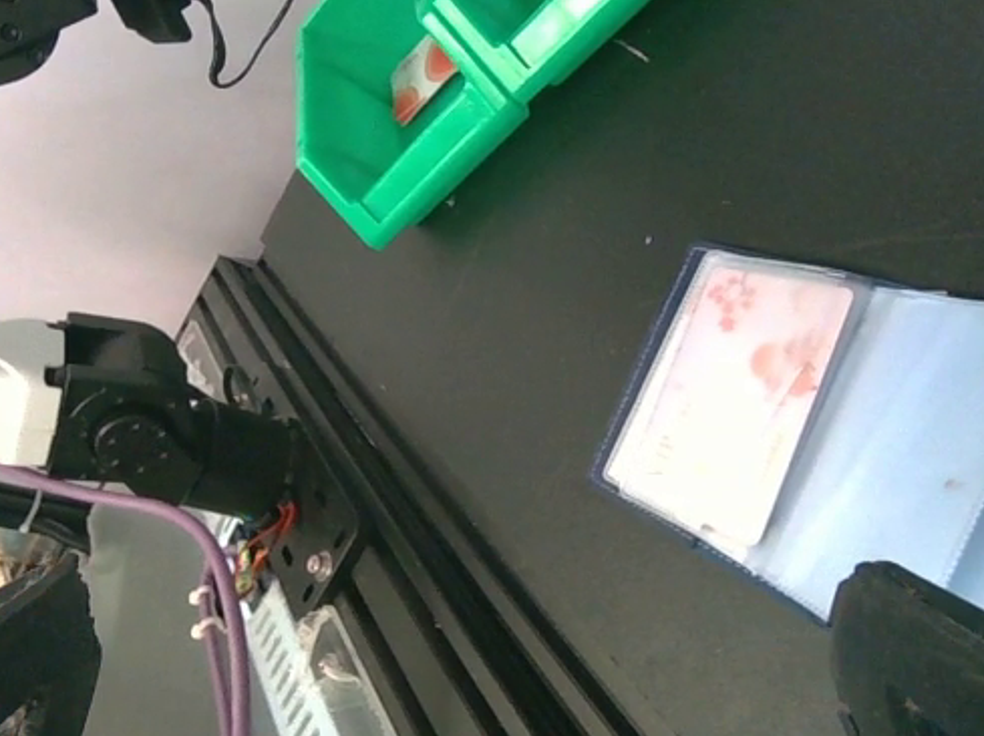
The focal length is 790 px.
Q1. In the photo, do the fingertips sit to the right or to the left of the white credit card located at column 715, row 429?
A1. left

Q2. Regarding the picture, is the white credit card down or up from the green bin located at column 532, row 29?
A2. down

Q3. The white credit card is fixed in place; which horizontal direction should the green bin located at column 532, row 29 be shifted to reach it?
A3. right

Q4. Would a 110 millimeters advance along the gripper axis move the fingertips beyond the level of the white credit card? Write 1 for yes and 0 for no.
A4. 0

